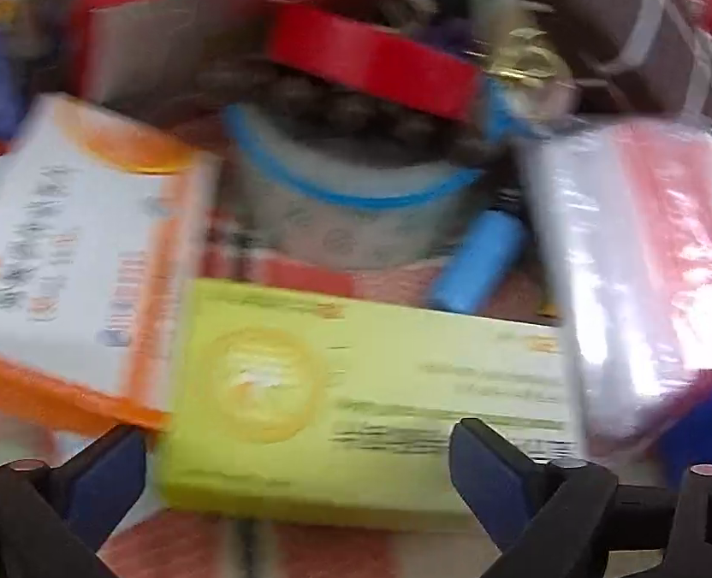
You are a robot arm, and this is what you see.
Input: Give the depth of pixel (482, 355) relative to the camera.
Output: Around 19.1 cm
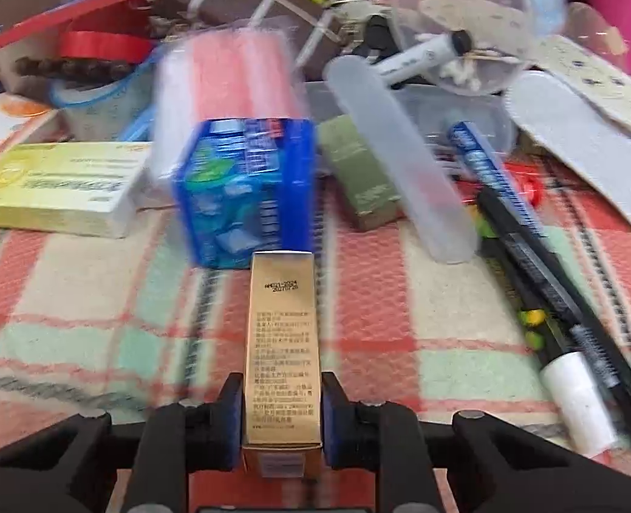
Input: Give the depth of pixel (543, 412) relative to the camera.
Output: Around 16.0 cm
